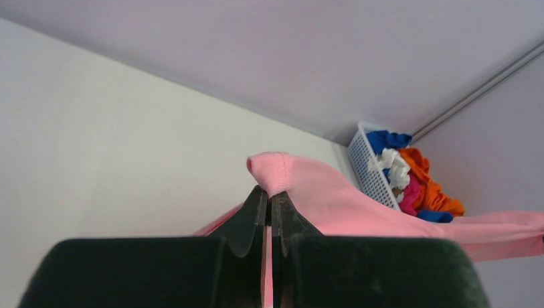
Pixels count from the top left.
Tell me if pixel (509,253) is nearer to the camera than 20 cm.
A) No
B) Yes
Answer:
A
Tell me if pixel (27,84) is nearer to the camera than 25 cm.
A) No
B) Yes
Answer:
A
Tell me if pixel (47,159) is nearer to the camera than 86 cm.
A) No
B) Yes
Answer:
B
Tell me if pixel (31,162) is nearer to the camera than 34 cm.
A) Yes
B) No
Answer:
B
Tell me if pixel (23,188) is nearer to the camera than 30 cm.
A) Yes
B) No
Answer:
B
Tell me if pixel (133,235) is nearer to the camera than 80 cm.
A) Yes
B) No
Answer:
A
